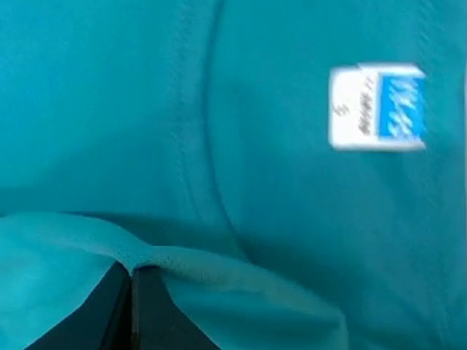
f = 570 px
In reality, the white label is 0.028 meters wide.
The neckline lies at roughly 0.209 meters from the camera.
